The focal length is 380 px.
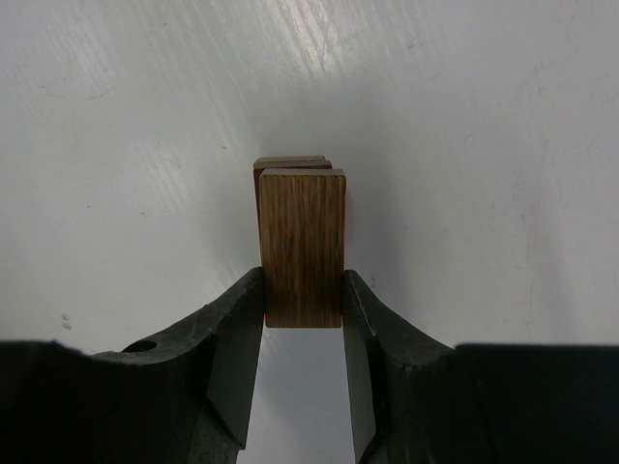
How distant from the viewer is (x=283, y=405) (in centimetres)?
21.3

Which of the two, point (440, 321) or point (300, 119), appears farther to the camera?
point (440, 321)

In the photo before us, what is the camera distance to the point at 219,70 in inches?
6.14

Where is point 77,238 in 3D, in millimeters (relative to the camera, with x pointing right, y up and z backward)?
(-115, -4, -180)

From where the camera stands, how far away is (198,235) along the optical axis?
0.180m

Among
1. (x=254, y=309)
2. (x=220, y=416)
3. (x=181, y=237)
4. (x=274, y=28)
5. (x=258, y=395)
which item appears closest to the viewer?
(x=220, y=416)

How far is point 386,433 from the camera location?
2.56 inches

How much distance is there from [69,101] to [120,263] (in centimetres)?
7.6

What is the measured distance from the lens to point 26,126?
0.535ft

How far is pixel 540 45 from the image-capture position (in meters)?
0.153

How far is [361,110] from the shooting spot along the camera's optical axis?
16.1 centimetres

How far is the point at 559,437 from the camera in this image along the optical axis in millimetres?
30

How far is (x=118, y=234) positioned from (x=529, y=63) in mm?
197

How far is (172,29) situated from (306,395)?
0.190 m

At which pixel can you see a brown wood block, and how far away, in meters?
(301, 246), 0.133 meters

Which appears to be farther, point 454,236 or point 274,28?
point 454,236

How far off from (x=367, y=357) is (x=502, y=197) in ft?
0.437

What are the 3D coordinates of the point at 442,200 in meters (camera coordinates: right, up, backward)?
(0.057, 0.013, -0.174)
